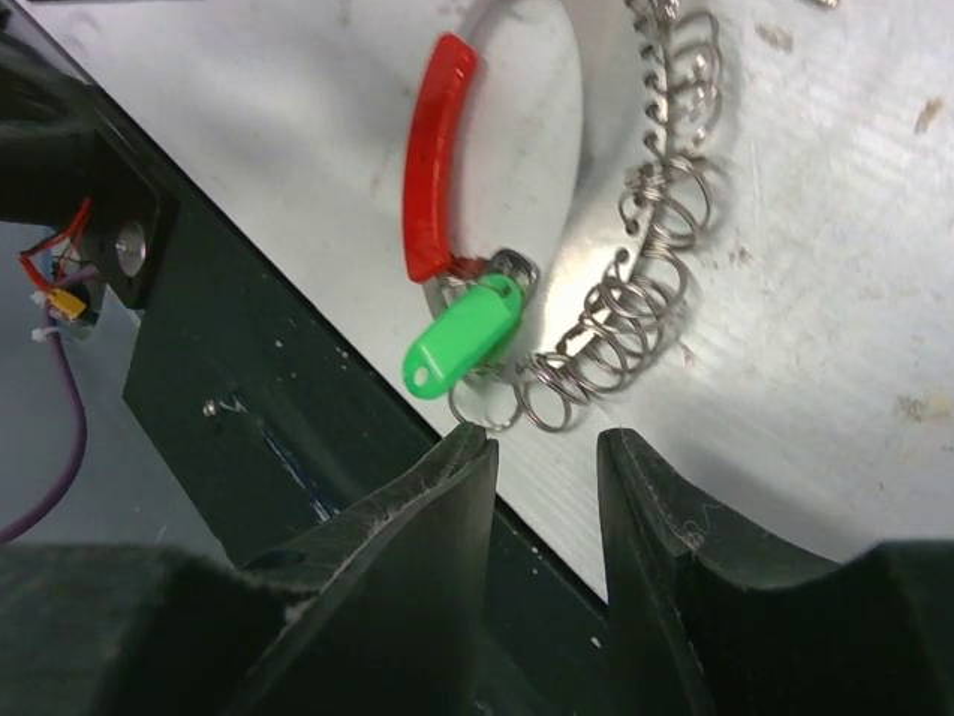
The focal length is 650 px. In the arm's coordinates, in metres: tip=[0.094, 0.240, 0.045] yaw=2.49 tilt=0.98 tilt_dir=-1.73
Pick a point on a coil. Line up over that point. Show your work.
Coil: pixel (634, 303)
Where the gripper would land: (636, 412)
Error right in the image ~ -0.001 m
Error up in the image ~ 0.031 m
Image right, in the arm's axes = (cos(yaw), sin(yaw)) = (cos(2.49), sin(2.49)) = (-0.795, 0.606)
Image up, in the arm's axes = (-sin(yaw), cos(yaw)) = (-0.606, -0.795)
Move = error right * image right + error up * image up = -0.001 * (-0.795, 0.606) + 0.031 * (-0.606, -0.795) = (-0.018, -0.025) m
New position = tip + move = (0.094, 0.240) + (-0.018, -0.025) = (0.076, 0.215) m
Length of the move = sqrt((-0.018)**2 + (-0.025)**2) = 0.031 m
Lined up already (within 0.02 m)? 0.031 >= 0.02, so no
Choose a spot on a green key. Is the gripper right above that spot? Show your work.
Green key: pixel (471, 327)
Where the gripper would land: (636, 412)
Error right in the image ~ -0.051 m
Error up in the image ~ 0.024 m
Image right, in the arm's axes = (cos(yaw), sin(yaw)) = (cos(2.49), sin(2.49)) = (-0.795, 0.606)
Image up, in the arm's axes = (-sin(yaw), cos(yaw)) = (-0.606, -0.795)
Move = error right * image right + error up * image up = -0.051 * (-0.795, 0.606) + 0.024 * (-0.606, -0.795) = (0.026, -0.050) m
New position = tip + move = (0.094, 0.240) + (0.026, -0.050) = (0.120, 0.190) m
Length of the move = sqrt(0.026**2 + (-0.050)**2) = 0.056 m
Lined up (within 0.02 m)? 0.056 >= 0.02, so no
